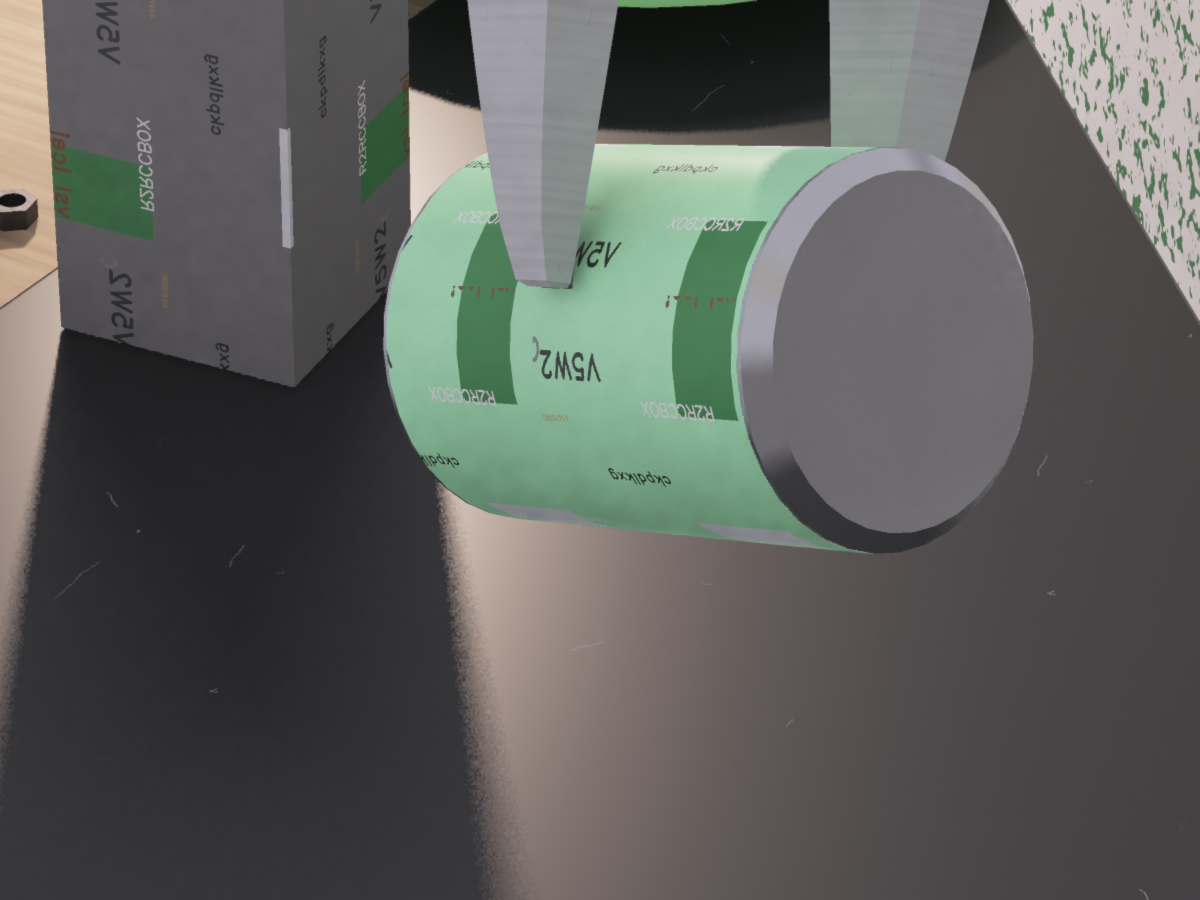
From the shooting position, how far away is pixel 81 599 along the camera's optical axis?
1.320 metres

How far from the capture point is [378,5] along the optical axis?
1.398 meters

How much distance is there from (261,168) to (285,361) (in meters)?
0.061

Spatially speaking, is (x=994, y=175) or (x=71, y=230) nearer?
(x=71, y=230)

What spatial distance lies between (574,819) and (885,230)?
365 mm

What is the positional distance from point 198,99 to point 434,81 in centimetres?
19.8

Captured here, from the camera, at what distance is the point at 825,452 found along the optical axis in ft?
2.952

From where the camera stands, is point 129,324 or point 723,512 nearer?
point 723,512

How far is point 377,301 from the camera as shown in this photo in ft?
4.750

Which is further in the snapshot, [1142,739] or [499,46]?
[1142,739]

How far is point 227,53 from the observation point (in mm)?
1358

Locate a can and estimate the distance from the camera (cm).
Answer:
[722, 348], 89.4 cm

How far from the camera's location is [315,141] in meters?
1.381

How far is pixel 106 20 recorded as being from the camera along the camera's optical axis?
4.494ft

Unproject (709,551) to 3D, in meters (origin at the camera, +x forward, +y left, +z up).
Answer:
(1.342, -0.029, -0.027)

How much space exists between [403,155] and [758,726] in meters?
0.245

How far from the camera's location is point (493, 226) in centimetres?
95.2

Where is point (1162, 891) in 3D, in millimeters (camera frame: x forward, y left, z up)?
(1220, -137, -107)
